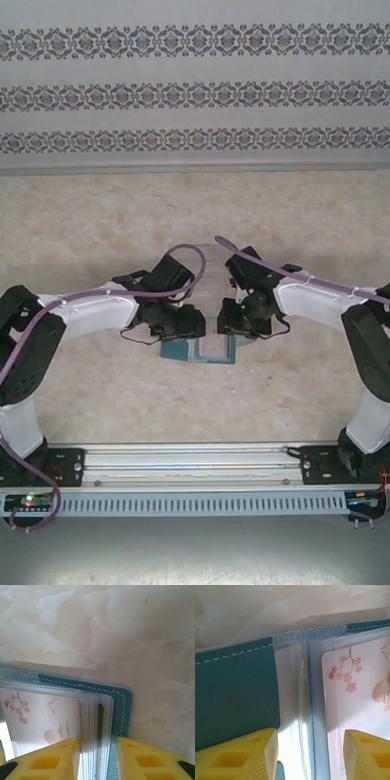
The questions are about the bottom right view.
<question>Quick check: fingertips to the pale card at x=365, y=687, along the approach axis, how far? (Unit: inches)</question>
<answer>0.8</answer>
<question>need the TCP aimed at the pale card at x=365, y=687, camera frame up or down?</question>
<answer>up</answer>
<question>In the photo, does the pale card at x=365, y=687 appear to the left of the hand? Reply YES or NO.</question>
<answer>NO</answer>
